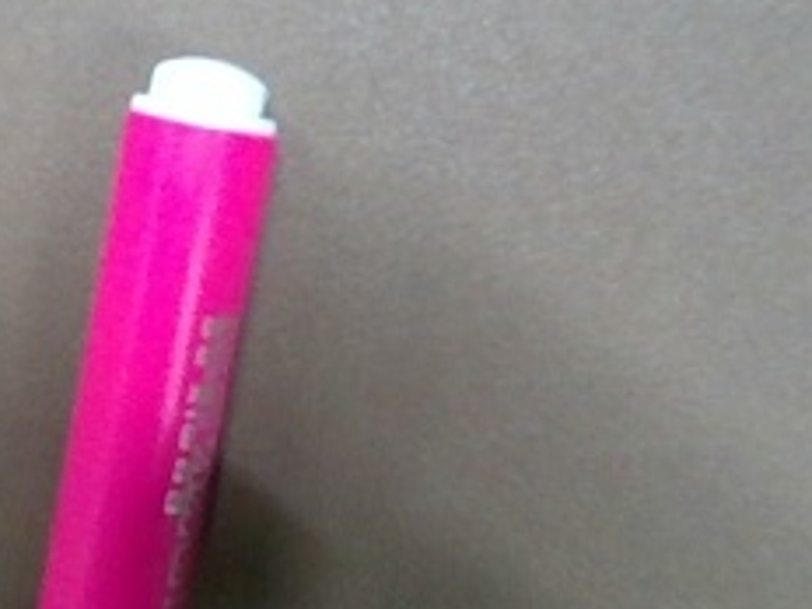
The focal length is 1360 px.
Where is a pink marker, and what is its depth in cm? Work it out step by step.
Position in the image: (134, 516)
Edge pixels: (49, 556), (187, 580)
Span in pixels = √((187 - 49)² + (580 - 556)²) = 140 px
True span ≈ 1.4 cm
Distance = focal length × true span / span in pixels = 1360 × 1.4 / 140 = 13.6 cm
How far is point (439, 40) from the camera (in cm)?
14.2
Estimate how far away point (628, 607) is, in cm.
14.9
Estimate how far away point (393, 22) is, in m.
0.142
